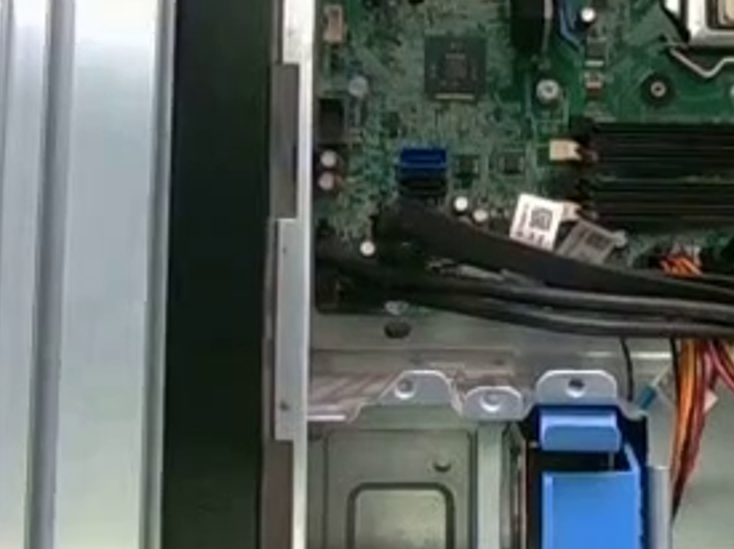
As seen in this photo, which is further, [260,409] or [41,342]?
[41,342]

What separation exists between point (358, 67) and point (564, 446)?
193 mm

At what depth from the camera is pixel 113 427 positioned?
392 mm

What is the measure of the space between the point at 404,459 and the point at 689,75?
0.170 metres

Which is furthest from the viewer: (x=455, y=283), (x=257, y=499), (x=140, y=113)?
(x=140, y=113)

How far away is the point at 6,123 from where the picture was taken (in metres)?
0.401

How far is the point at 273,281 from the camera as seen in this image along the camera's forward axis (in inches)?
8.52

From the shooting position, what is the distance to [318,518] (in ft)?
1.250

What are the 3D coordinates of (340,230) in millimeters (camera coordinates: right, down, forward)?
(-8, -15, 369)

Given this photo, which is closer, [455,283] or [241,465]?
[241,465]

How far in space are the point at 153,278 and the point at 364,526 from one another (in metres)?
0.117

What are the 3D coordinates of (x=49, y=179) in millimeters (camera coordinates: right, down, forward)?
(-112, -34, 399)

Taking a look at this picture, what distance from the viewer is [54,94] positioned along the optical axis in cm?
40.0

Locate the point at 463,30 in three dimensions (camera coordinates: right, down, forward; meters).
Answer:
(0.034, -0.086, 0.369)

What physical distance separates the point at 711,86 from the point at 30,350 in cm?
25.9

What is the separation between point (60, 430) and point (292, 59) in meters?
0.220

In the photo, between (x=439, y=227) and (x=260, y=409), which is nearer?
(x=260, y=409)

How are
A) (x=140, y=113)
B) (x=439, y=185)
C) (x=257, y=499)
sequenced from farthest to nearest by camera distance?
(x=140, y=113), (x=439, y=185), (x=257, y=499)

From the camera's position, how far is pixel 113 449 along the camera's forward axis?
0.392m

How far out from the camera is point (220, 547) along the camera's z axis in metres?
0.211

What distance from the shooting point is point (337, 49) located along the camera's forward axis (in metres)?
0.372

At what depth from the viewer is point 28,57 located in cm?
40.2

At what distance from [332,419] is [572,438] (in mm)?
50
